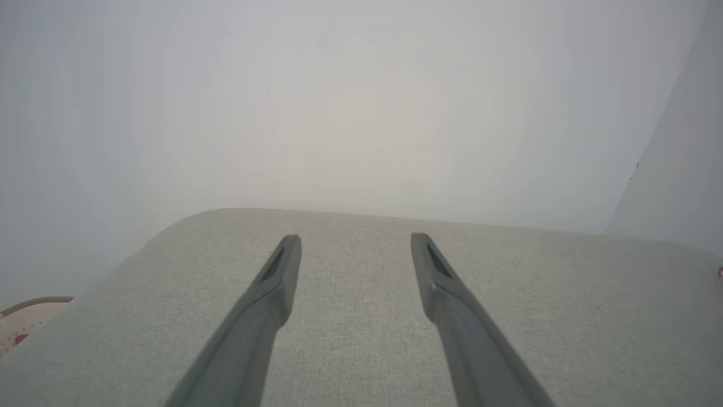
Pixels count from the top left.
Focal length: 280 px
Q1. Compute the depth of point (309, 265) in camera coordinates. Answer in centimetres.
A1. around 36.3 cm

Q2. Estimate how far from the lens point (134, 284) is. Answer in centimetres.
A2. around 32.9 cm

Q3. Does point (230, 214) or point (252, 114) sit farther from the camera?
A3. point (252, 114)

